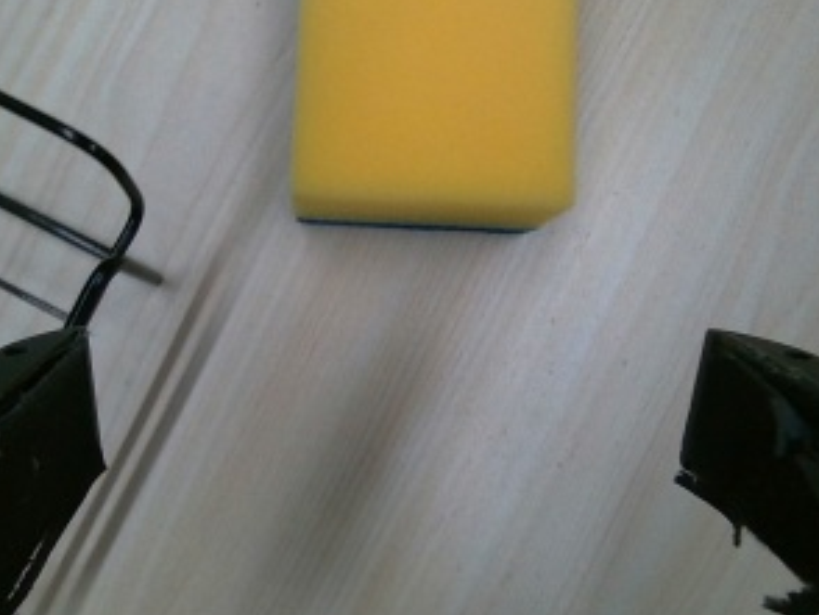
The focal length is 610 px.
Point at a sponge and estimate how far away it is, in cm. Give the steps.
Position in the image: (435, 115)
Edge pixels: (296, 107), (572, 107)
Apparent size = 572 - 296 = 276 px
Real size ≈ 6.7 cm
Depth = focal length * real size / apparent size = 610 * 6.7 / 276 = 14.8 cm
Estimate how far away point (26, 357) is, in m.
0.08
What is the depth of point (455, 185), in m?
0.14
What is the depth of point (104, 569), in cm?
17.3
